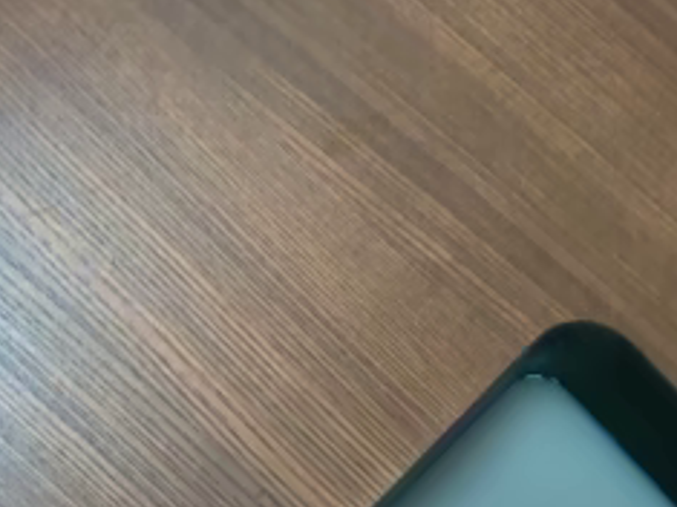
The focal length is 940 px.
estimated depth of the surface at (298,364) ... 32.4 centimeters.
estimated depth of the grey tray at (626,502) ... 33.0 centimeters.
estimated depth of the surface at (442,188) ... 37.0 centimeters.
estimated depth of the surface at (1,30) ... 34.8 centimeters.
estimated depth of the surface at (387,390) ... 32.9 centimeters.
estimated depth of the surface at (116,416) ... 30.0 centimeters.
